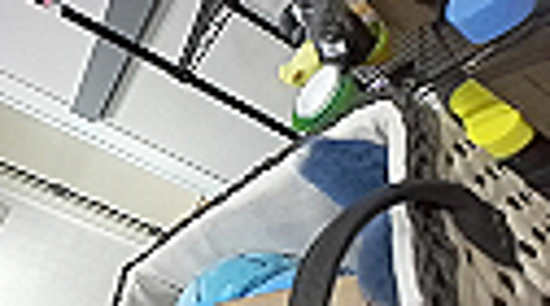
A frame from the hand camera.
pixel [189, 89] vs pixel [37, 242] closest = pixel [189, 89]
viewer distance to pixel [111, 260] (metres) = 2.61
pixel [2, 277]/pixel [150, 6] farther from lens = pixel [2, 277]
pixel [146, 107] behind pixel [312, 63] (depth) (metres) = 0.49
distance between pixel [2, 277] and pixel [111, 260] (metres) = 0.68
